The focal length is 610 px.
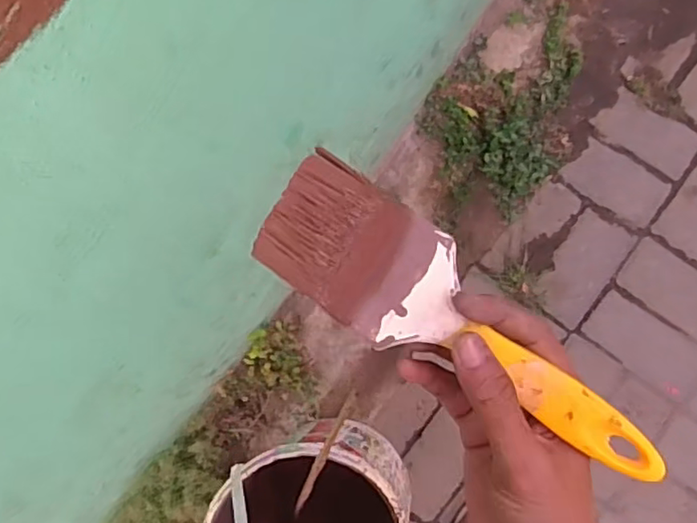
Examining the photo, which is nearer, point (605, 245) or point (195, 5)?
point (195, 5)

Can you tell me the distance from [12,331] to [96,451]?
353 mm

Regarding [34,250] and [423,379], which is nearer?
[423,379]

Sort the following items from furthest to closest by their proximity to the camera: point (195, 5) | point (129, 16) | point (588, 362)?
point (588, 362) > point (195, 5) > point (129, 16)

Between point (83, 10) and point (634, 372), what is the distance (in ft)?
3.53

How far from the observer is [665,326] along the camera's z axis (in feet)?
3.50

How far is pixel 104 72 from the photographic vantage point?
1.017 ft

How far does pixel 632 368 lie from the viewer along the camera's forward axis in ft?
3.57

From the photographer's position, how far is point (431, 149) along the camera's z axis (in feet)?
3.58

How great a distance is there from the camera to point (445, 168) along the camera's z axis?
1092 mm

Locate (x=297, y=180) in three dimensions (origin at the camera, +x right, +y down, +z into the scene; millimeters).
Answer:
(-24, -39, 296)

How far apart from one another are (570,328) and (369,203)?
88.9 cm

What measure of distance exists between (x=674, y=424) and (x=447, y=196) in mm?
564

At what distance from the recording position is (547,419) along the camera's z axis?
0.27 meters

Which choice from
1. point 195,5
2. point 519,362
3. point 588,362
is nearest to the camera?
point 519,362

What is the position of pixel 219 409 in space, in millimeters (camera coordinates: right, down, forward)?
(-221, 254, 1055)

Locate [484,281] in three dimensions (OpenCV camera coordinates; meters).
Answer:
(0.245, 0.037, 1.093)

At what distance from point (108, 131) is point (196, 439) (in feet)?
2.58

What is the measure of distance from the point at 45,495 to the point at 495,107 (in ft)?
2.91

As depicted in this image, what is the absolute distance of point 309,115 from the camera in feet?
1.94

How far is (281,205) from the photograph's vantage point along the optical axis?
295mm

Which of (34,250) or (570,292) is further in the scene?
(570,292)

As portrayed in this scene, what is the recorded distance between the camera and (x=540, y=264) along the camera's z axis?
3.576 ft
